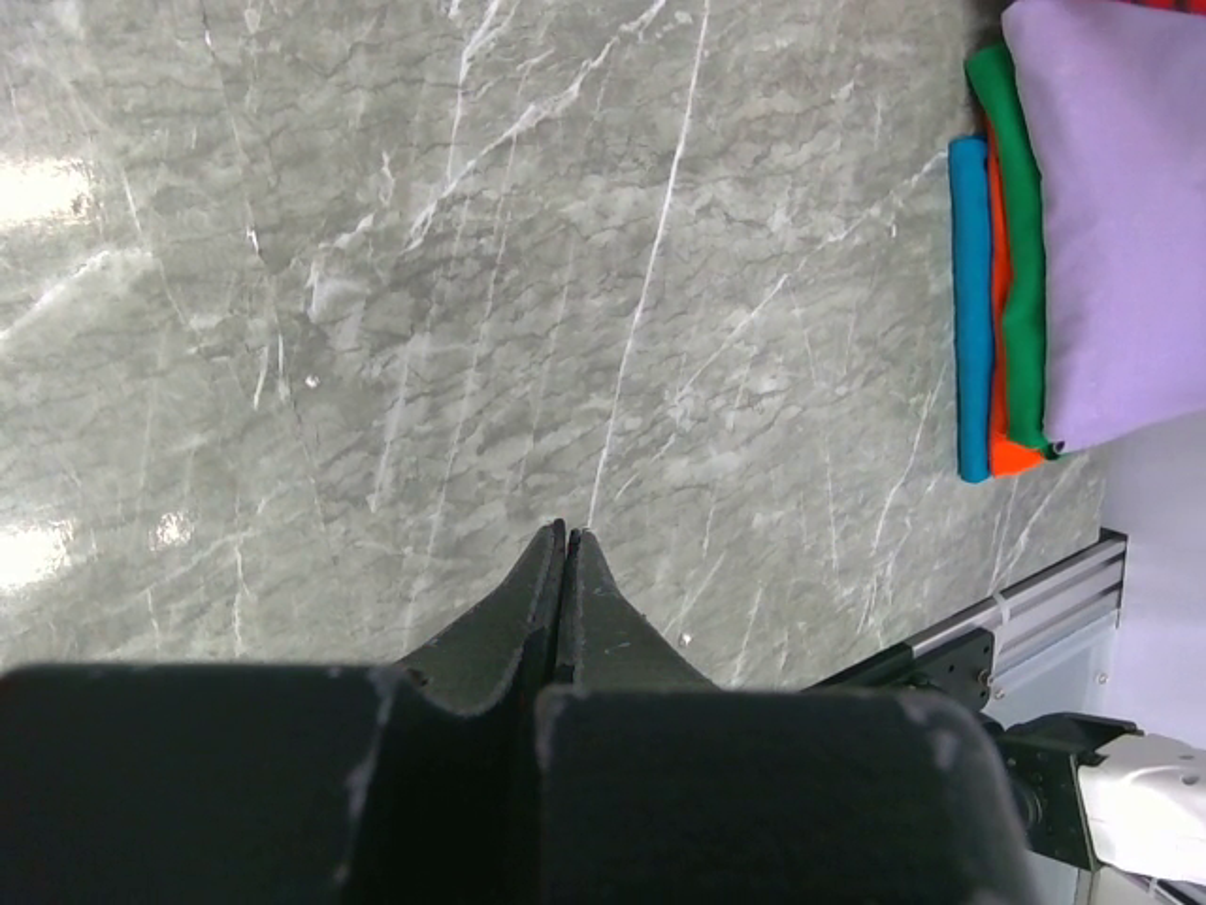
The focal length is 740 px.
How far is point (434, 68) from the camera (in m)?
0.286
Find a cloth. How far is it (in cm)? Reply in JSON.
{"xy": [969, 151], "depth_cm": 42.6}
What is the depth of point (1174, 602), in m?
0.622
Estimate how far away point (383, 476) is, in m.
0.313
